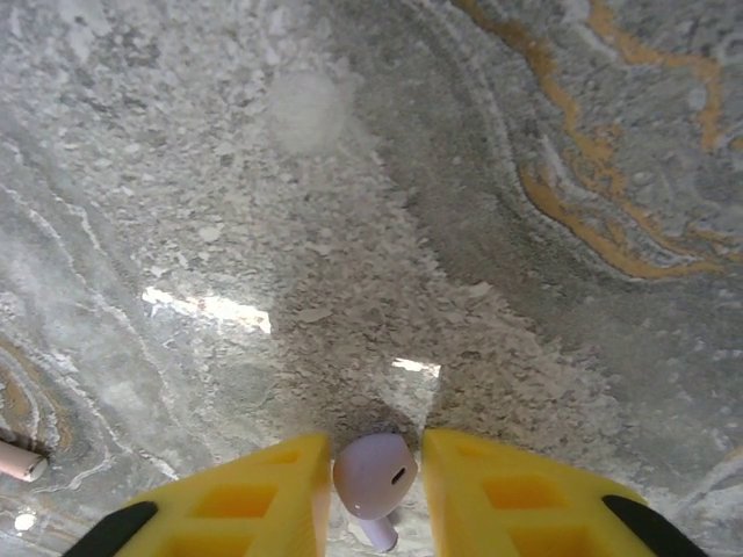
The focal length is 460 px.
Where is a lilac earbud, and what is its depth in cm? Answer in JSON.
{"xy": [372, 468], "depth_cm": 8.6}
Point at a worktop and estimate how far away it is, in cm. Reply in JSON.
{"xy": [350, 231], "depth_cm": 7.5}
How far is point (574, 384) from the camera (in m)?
0.082
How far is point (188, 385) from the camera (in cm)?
9.4
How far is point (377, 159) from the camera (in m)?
0.069
